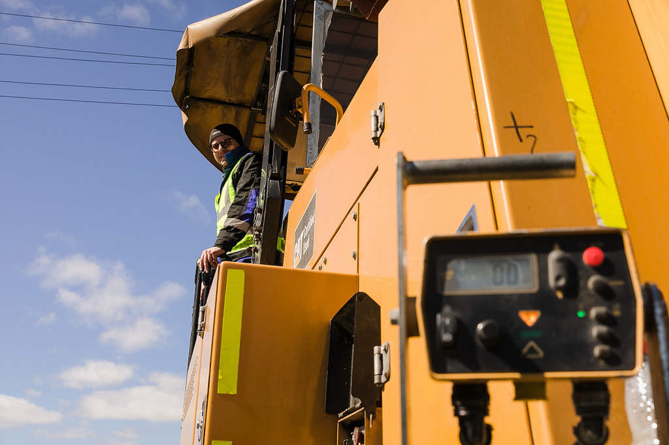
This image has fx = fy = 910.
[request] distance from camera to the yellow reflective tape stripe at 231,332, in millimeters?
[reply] 2188 mm
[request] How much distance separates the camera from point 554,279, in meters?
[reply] 1.303 m
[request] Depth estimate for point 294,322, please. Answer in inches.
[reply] 88.7 in
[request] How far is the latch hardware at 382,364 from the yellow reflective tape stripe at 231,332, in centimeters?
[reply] 47.6 cm
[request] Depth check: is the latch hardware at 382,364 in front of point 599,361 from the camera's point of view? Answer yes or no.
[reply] no
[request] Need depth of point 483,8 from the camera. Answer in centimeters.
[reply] 169.4 cm
